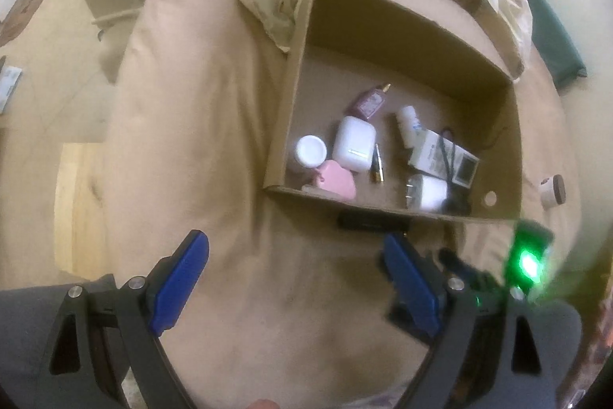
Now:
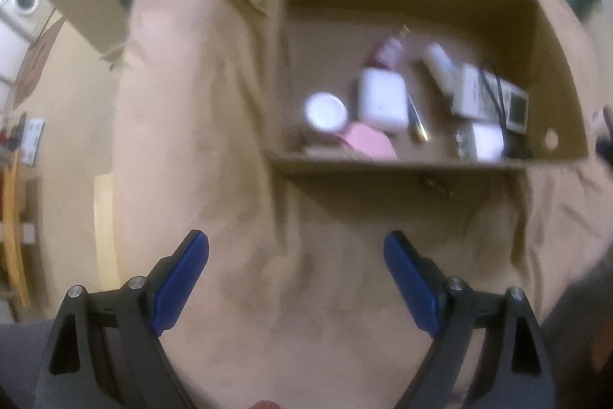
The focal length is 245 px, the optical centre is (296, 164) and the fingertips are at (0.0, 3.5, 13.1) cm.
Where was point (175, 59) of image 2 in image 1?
[182, 60]
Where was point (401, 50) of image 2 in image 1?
[379, 105]
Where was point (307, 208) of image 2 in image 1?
[278, 219]
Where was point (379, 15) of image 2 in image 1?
[369, 66]
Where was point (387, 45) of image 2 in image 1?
[369, 98]
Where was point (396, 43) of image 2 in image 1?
[377, 98]
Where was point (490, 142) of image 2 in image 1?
[435, 193]
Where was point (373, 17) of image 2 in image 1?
[365, 68]
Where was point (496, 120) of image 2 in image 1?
[444, 177]
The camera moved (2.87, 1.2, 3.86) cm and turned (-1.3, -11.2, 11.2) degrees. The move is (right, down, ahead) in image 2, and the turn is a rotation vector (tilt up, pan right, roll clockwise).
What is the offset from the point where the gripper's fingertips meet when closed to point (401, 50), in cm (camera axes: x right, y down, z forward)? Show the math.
Same point in image 1: (379, 105)
Lens distortion: too large to triangulate
Estimated depth ~ 19.7 cm
Right of the camera ~ 9.9 cm
Down from the camera ~ -10.6 cm
Offset = (right, down, depth) - fingertips = (9.9, -10.6, 19.7) - (0.0, 3.5, 13.1) = (9.9, -14.1, 6.6) cm
Between the fingers? no
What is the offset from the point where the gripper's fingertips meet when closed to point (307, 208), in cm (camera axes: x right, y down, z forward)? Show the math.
Same point in image 1: (278, 219)
Lens distortion: small
Without the rotation = (278, 219) rotated by (1.3, 11.2, -11.2) degrees = (336, 211)
Parallax in x = 336 - 307 = 29 px
Pixels from centre = 336 - 296 = 40 px
Depth = (focal length * move right - pixels from centre * move ahead) / parallax = (245 * 2.87 - 40 * 3.86) / 29 = (703.15 - 154.4) / 29 = 548.75 / 29 = 18.9 cm
Right of the camera = (x - centre x) * depth / focal length = (307 - 296) * 18.9 / 245 = 0.8 cm
Down from the camera = (y - centre y) * depth / focal length = (208 - 164) * 18.9 / 245 = 3.4 cm
Offset = (right, down, depth) - fingertips = (0.8, 3.4, 18.9) - (0.0, 3.5, 13.1) = (0.8, -0.1, 5.8) cm
Between the fingers? no
